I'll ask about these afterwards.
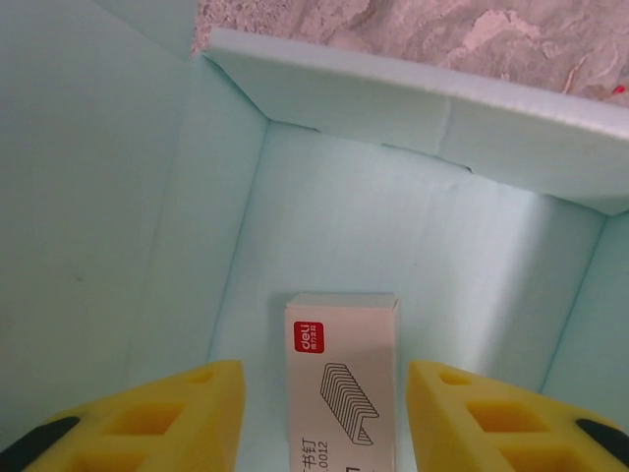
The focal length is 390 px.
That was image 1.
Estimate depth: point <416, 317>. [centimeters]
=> Roughly 11.3 cm from the viewpoint.
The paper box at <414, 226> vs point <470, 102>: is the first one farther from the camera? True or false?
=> true
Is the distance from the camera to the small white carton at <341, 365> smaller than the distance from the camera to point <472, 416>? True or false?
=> false
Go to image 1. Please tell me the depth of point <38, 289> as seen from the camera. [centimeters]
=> It's about 6.3 cm away.
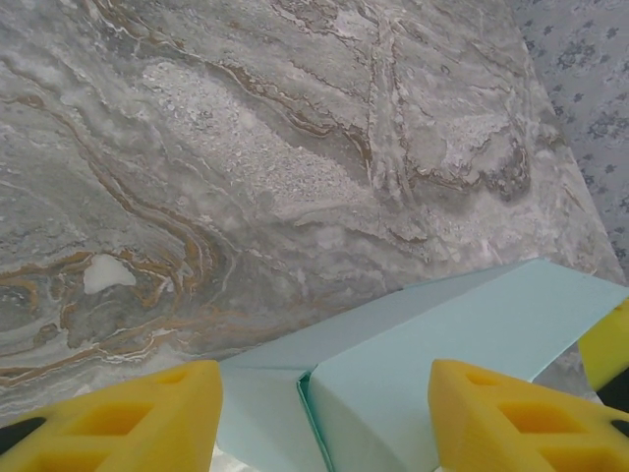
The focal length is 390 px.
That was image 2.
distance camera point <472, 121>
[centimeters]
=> Estimated at 40.4 cm.
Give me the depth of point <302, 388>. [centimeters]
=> Its depth is about 11.3 cm.
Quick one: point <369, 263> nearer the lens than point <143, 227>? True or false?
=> false
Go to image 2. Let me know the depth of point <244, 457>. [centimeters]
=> Looks like 16.5 cm.
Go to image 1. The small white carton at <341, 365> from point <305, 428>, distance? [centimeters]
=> Around 2.1 cm, point to point.
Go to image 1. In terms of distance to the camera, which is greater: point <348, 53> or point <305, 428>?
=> I'd go with point <305, 428>.
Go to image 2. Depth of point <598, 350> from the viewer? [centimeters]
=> Its depth is about 16.6 cm.
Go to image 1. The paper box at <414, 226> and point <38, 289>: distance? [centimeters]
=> Estimated: 9.0 cm.
